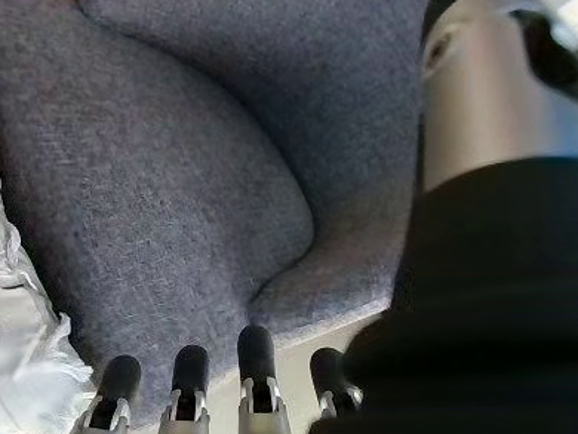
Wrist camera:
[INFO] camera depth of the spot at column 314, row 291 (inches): 22.1
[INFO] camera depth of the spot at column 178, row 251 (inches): 21.3
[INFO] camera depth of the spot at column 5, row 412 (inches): 14.1
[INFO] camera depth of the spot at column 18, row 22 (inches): 22.0
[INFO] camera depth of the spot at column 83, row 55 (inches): 24.2
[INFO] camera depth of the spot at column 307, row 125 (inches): 38.5
